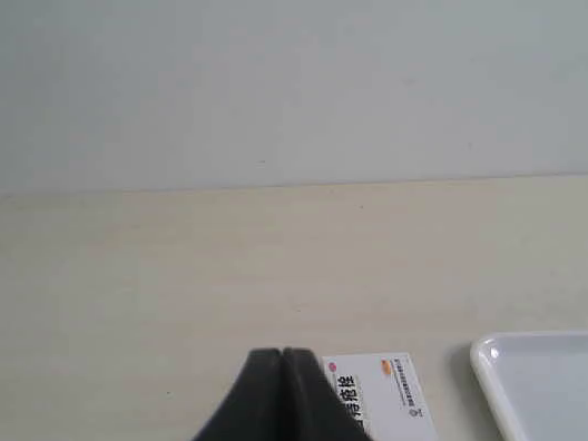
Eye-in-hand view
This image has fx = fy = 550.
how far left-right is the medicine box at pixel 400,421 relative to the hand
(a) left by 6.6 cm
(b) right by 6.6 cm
b
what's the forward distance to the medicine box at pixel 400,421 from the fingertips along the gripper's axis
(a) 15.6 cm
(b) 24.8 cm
a
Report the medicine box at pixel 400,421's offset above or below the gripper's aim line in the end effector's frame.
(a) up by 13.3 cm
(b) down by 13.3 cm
b
